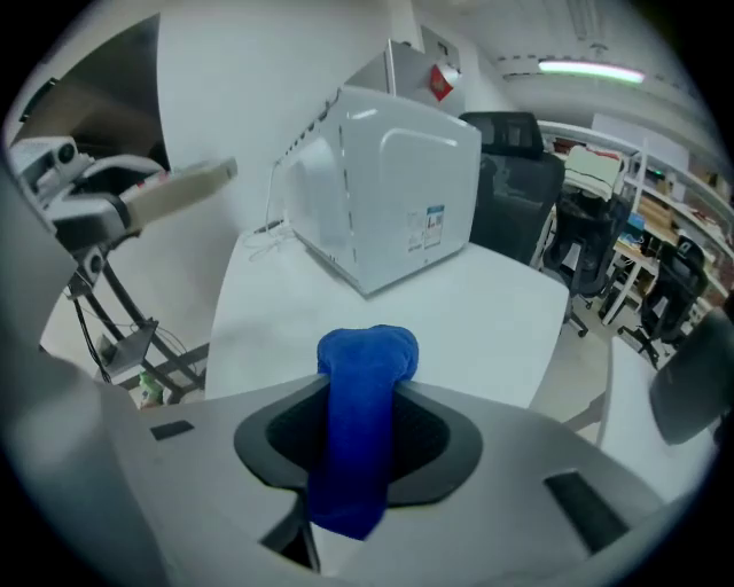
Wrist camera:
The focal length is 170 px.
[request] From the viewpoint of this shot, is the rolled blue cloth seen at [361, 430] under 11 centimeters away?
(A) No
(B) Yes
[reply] B
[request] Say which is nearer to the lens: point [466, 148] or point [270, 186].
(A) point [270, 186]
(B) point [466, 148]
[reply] B
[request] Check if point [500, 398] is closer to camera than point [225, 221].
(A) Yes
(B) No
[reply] A
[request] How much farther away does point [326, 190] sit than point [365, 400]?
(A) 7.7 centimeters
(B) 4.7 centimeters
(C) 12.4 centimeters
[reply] C
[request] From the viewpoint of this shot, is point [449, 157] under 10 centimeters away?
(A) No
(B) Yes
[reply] A
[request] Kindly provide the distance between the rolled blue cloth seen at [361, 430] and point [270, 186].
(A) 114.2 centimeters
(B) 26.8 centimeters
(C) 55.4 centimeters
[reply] A
